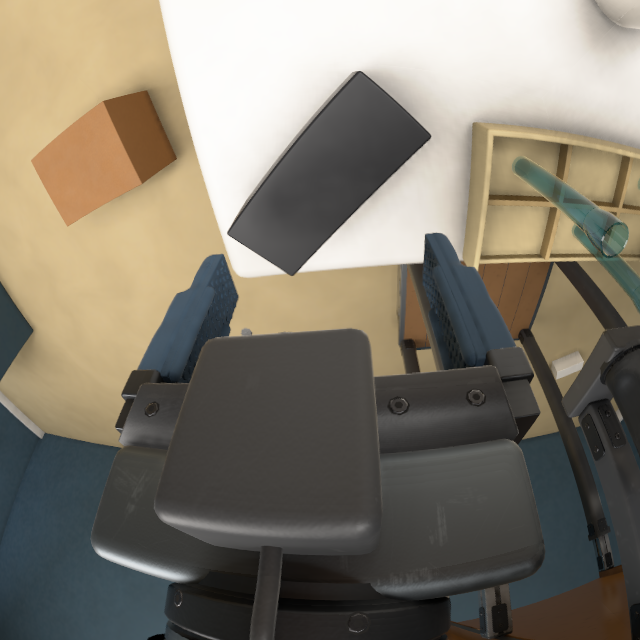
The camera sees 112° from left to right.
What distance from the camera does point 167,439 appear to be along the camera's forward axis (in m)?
0.068

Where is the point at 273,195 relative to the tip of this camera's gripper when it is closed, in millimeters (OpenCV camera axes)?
(-30, -48, 28)

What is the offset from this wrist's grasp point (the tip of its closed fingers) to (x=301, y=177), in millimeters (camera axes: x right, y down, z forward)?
(-13, -56, 20)

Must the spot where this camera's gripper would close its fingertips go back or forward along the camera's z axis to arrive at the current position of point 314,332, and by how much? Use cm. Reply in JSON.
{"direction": "back", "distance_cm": 9.9}

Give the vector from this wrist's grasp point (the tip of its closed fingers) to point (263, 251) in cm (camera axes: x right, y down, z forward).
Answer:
(-4.0, -1.9, 5.5)

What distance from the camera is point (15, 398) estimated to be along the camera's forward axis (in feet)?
7.367

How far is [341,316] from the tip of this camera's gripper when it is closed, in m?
1.189

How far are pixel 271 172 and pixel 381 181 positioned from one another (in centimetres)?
6.4

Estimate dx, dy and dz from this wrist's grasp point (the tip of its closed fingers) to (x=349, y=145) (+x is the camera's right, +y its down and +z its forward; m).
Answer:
(0.014, -0.069, 0.006)

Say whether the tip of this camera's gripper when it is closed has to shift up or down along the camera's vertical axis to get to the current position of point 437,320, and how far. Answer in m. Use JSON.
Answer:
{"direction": "down", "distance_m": 0.026}

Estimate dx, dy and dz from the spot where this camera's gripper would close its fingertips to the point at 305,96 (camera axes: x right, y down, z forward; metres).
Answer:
(-0.012, -0.125, 0.031)

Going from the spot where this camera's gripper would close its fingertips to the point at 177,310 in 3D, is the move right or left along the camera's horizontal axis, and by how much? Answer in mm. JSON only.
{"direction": "left", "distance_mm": 59}

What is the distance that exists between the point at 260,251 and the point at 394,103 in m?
0.124

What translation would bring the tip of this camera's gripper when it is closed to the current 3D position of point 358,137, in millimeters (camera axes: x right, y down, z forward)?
(18, -73, 2)

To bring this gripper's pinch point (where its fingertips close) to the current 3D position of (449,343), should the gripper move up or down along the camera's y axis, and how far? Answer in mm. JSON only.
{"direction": "down", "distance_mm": 35}

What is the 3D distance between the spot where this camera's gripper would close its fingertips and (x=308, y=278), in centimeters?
107.2

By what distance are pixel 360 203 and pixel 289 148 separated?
5.3 centimetres

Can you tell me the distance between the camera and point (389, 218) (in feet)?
0.815

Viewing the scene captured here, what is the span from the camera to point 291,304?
4.292 ft

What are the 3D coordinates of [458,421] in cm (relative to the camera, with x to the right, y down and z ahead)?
(2.9, 2.1, 6.2)
